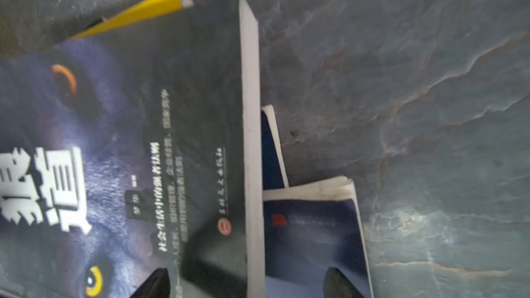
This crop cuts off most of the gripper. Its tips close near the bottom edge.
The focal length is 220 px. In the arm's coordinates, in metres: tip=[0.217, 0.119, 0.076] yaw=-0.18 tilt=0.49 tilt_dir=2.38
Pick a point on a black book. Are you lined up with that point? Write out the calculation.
Black book: pixel (111, 127)
Spot straight below the gripper: (243, 280)
Offset right in the picture ≈ -0.070 m
Offset up in the picture ≈ 0.058 m
Picture right, in the arm's axes = (cos(yaw), sin(yaw)) = (cos(-0.18), sin(-0.18)) = (0.984, -0.179)
Picture up, in the arm's axes = (-sin(yaw), cos(yaw)) = (0.179, 0.984)
Move = offset right × picture right + offset up × picture up = -0.070 × (0.984, -0.179) + 0.058 × (0.179, 0.984) = (-0.058, 0.070) m
Target = tip + move = (0.217, 0.119) + (-0.058, 0.070) = (0.159, 0.189) m
Length of the move = √((-0.058)² + 0.070²) = 0.091 m
Lined up (within 0.02 m)? 0.091 ≥ 0.02, so no
